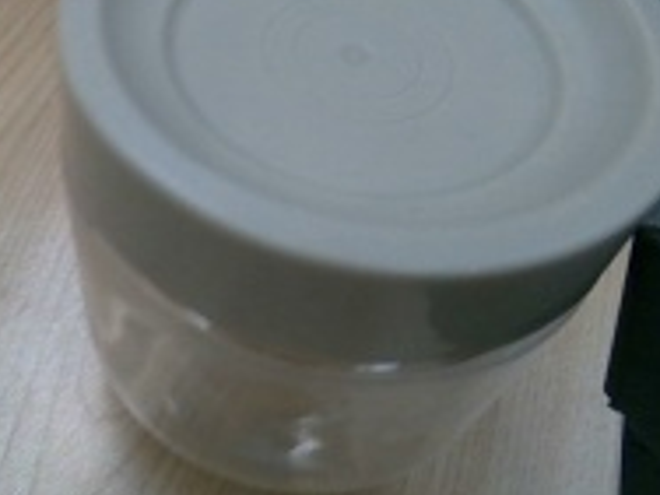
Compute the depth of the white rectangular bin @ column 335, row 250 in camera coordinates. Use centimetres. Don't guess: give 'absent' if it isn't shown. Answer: absent
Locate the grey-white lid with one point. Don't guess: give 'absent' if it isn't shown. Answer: column 356, row 135
